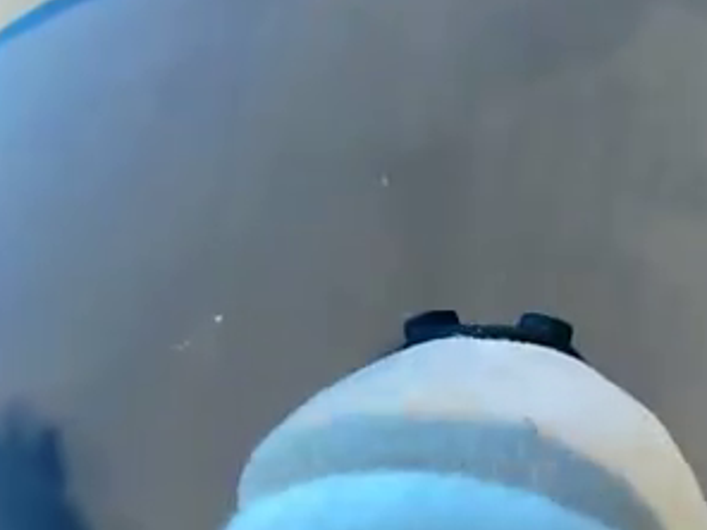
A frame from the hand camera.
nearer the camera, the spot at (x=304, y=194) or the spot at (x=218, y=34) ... spot at (x=304, y=194)
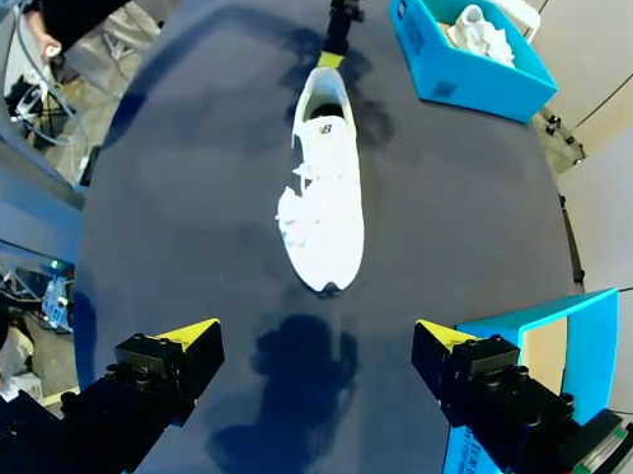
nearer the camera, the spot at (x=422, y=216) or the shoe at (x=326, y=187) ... shoe at (x=326, y=187)
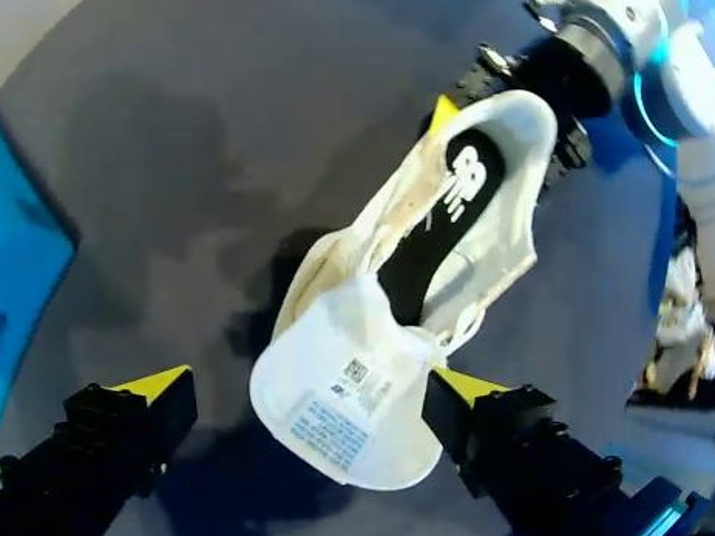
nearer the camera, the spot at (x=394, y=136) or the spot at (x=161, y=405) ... spot at (x=161, y=405)
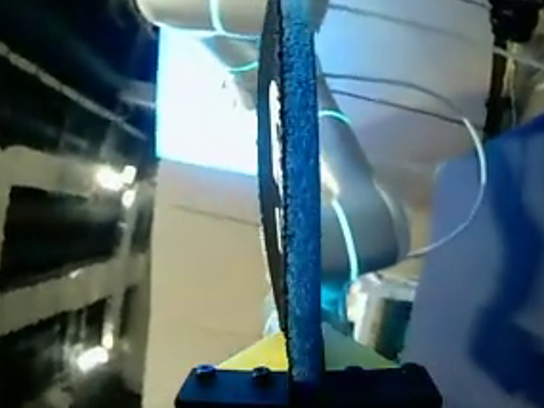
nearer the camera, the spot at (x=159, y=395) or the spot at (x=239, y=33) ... spot at (x=239, y=33)
